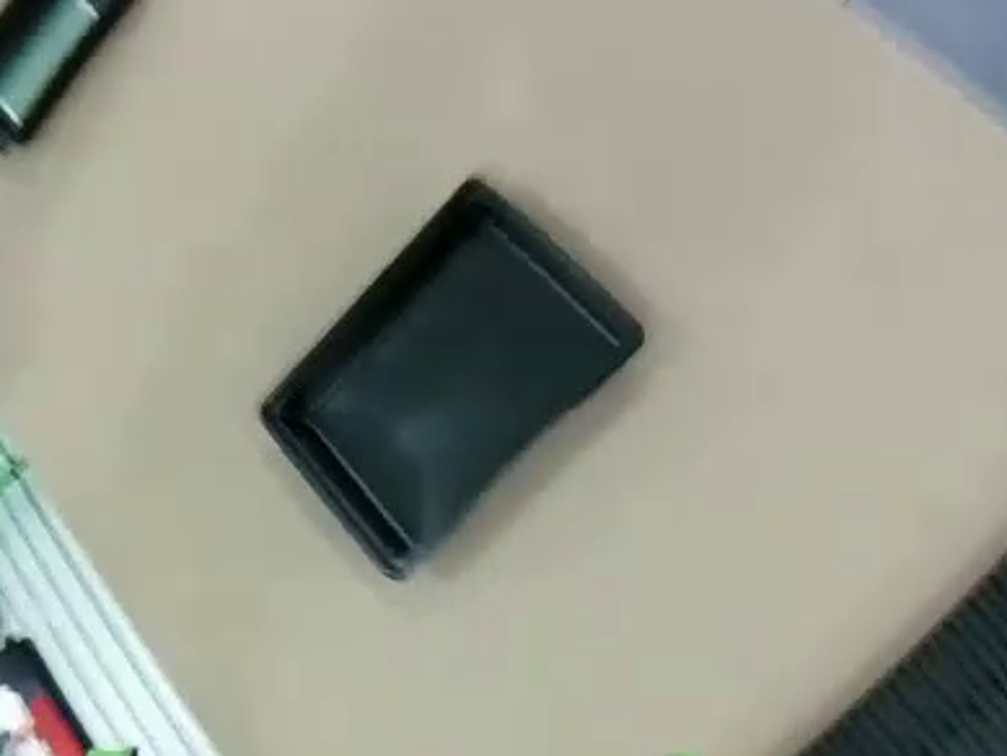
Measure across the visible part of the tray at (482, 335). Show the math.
Actual size ≈ 12.4 cm
Edges: (360, 296), (516, 451)
Size in pixels = sqrt((516 - 360)^2 + (451 - 296)^2) = 220 px
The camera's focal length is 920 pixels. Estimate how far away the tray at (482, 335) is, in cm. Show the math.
Depth = focal length * actual size / size in pixels = 920 * 12.4 / 220 = 51.9 cm
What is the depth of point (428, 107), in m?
0.536
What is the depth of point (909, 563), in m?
0.410
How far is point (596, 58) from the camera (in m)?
0.488
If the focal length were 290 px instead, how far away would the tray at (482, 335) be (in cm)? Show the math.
Depth = focal length * actual size / size in pixels = 290 * 12.4 / 220 = 16.3 cm
